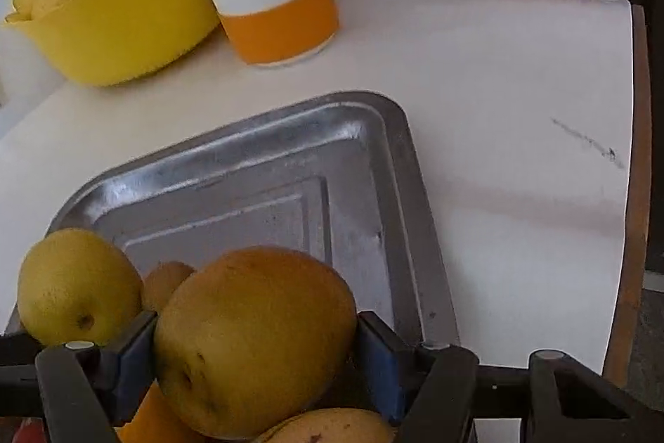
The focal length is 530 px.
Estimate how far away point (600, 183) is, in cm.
17.1
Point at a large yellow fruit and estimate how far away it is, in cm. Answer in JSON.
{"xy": [253, 335], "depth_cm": 10.8}
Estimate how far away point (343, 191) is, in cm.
21.5
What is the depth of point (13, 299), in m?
0.259
